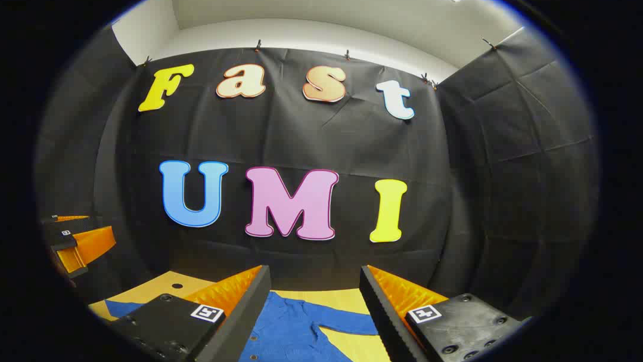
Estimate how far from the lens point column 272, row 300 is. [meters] Roughly 0.591 meters from the viewpoint.
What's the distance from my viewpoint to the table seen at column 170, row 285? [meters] Roughly 0.516 meters.
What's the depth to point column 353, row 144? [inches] It's roughly 31.3 inches from the lens.
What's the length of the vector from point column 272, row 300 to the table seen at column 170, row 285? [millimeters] That's roughly 480 millimeters.
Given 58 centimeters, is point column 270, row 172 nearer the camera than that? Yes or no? No.
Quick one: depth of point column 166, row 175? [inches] Looks like 23.8 inches.
